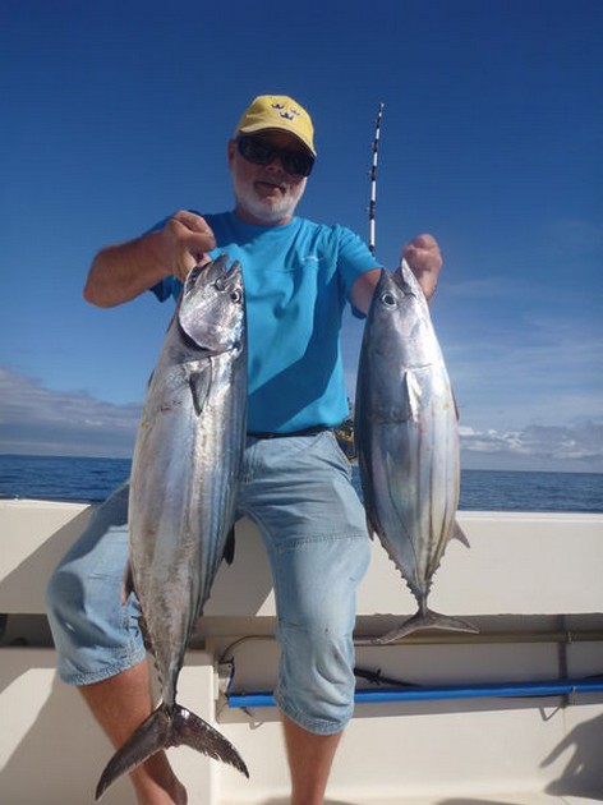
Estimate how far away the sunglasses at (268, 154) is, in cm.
136.0
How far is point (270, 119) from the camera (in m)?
1.328
